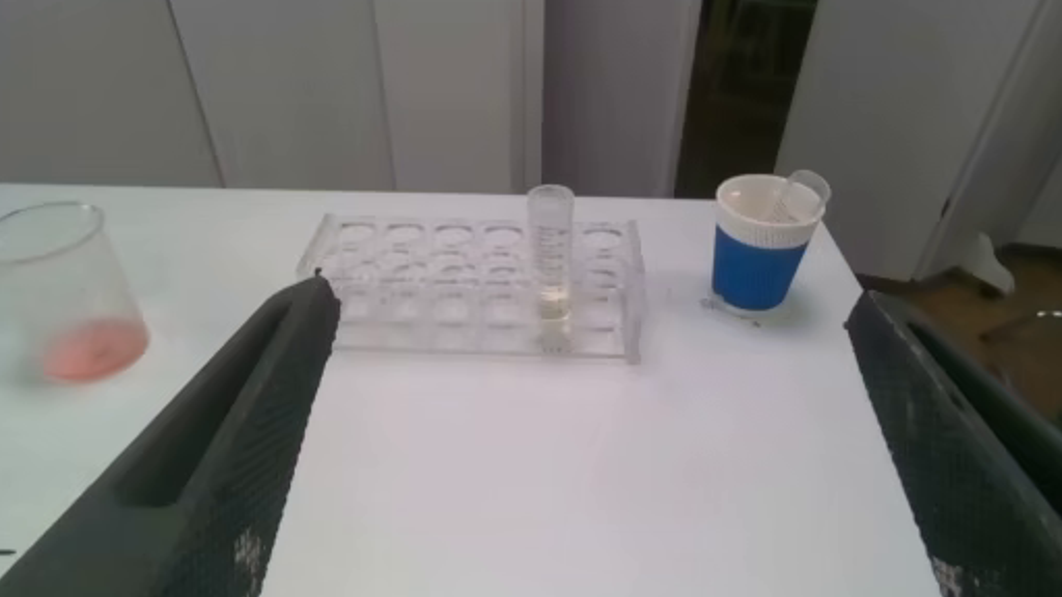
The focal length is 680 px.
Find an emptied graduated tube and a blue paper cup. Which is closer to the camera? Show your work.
Emptied graduated tube: at (548, 197), depth ≈ 42.7 cm
Blue paper cup: at (770, 206), depth ≈ 50.6 cm
Depths: 42.7 < 50.6
Answer: emptied graduated tube
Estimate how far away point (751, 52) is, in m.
2.543
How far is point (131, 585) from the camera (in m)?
0.065
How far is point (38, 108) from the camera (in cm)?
126.2
